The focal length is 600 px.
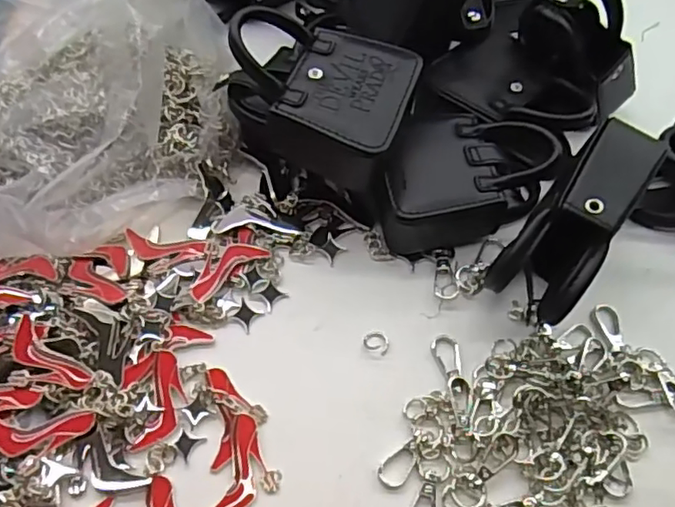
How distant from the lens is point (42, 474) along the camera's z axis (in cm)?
25.7

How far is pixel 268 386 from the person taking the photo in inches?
11.35

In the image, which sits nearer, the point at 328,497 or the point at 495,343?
the point at 328,497

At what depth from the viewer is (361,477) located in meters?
0.27

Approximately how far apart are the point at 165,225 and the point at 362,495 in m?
0.18

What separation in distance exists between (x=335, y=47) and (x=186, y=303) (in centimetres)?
15.4

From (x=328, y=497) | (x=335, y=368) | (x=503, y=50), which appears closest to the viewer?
(x=328, y=497)

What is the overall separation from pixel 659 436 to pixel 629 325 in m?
0.06

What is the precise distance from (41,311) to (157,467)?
97 millimetres

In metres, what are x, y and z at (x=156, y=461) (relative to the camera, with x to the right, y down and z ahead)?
(-0.080, 0.092, 0.266)

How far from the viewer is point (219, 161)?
1.117 ft

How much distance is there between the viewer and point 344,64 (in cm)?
30.8

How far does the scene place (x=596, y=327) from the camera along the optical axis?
12.37 inches

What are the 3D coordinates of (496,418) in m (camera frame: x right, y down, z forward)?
(0.076, 0.078, 0.283)

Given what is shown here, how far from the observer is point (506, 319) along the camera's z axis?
1.030ft

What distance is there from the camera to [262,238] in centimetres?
32.8

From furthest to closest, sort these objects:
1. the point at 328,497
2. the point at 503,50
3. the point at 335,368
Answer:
the point at 503,50 > the point at 335,368 > the point at 328,497

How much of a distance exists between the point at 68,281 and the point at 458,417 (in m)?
0.21

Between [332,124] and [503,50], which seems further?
[503,50]

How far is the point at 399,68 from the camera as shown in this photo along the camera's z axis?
0.31 m

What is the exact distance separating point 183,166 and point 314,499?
0.19m

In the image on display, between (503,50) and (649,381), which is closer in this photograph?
(649,381)

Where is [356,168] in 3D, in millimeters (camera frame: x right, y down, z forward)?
(10, -44, 307)
